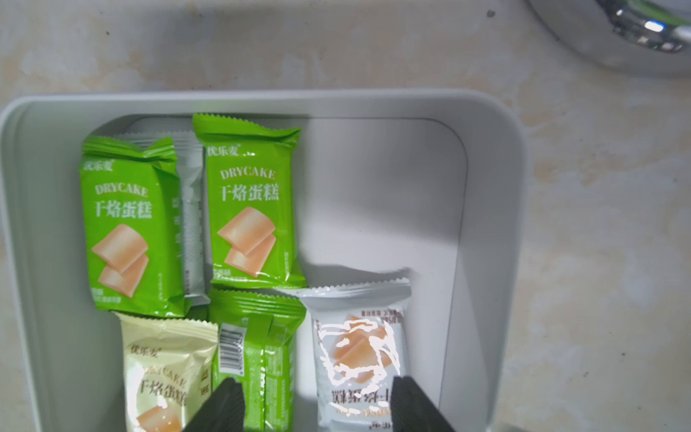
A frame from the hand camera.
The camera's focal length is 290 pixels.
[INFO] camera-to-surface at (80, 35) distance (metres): 0.14
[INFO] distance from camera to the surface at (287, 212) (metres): 0.13
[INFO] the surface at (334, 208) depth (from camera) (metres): 0.15
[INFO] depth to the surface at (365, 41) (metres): 0.13
